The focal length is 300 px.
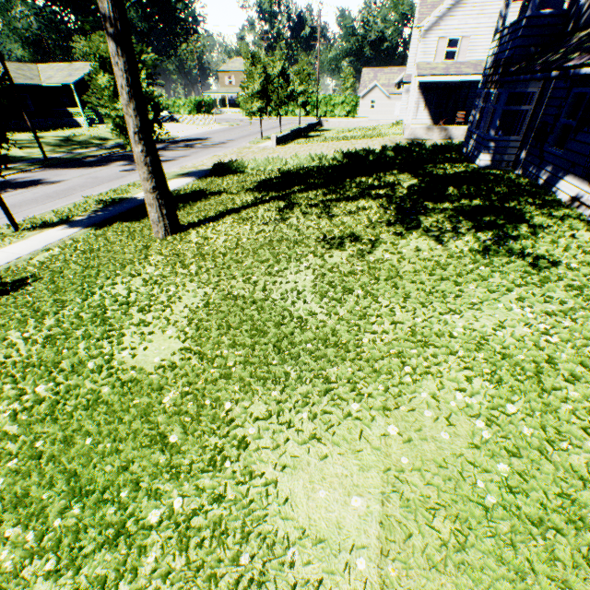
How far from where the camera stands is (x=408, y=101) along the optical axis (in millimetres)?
26938

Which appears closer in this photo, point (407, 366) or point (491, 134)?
point (407, 366)

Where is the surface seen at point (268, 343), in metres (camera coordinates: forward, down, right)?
(4.27, 0.70, -0.38)

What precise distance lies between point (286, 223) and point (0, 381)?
6738 mm

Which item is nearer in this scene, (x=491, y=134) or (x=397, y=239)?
(x=397, y=239)

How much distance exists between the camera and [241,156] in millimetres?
22531

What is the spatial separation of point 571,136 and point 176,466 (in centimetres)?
1181

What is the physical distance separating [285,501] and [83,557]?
1.67m

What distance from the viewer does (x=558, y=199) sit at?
806 cm

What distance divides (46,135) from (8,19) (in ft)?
266

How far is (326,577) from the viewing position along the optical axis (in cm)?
216

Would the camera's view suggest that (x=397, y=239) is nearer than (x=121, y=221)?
Yes

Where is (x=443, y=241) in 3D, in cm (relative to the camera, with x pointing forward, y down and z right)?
(654, -117, 330)

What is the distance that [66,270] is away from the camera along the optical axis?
7703 millimetres

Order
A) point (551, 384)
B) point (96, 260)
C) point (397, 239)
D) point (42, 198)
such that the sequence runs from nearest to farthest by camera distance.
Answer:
point (551, 384), point (397, 239), point (96, 260), point (42, 198)

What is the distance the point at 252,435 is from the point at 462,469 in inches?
78.8

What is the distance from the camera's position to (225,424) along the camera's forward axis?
127 inches

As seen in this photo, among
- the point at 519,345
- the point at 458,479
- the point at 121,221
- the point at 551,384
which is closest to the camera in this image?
the point at 458,479

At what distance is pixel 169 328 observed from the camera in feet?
16.3

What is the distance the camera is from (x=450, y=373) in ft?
11.7

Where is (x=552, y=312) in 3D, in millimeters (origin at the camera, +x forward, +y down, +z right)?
(4191, 255, 3661)

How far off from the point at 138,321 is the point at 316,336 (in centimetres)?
325

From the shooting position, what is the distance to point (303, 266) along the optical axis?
622 centimetres
